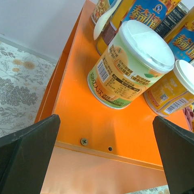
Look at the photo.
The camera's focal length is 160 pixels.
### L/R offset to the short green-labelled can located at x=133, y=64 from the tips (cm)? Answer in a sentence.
The side-to-side move that centers the gripper on the short green-labelled can located at x=133, y=64 is 2.9 centimeters right.

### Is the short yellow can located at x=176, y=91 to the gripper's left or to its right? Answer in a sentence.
To center on the short yellow can located at x=176, y=91, the arm must translate right.

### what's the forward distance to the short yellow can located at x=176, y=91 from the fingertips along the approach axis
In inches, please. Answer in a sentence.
Along where the gripper points, the separation between its tips and the short yellow can located at x=176, y=91 is 2.7 inches.

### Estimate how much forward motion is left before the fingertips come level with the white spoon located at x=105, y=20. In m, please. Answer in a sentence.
For the fingertips to be even with the white spoon located at x=105, y=20, the arm must advance 0.161 meters.

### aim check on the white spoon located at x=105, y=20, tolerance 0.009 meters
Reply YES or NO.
NO

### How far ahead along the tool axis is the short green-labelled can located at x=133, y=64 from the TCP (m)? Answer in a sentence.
Projected onto the approach axis, the distance from the fingertips to the short green-labelled can located at x=133, y=64 comes to 0.046 meters.

